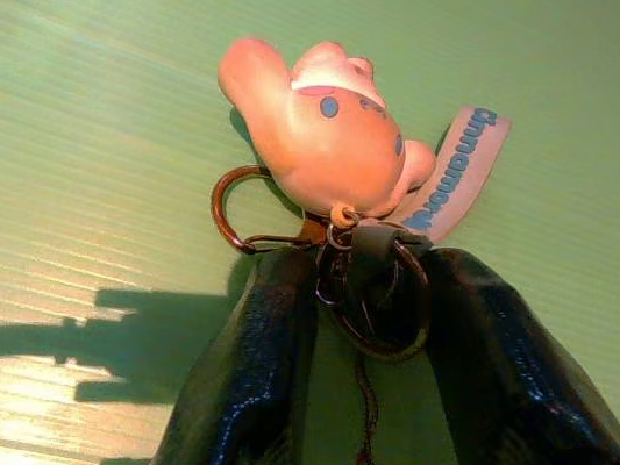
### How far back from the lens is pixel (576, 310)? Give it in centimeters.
Pixel (576, 310) sits about 12.1 centimeters away.

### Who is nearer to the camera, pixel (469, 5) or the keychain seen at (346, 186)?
The closer one is the keychain seen at (346, 186).

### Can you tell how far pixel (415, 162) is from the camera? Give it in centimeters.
I'd say 11.2 centimeters.

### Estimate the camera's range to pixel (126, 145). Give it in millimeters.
Depth: 105 millimeters.

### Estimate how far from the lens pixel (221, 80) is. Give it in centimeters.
That's 11.0 centimeters.

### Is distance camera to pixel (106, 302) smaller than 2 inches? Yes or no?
No

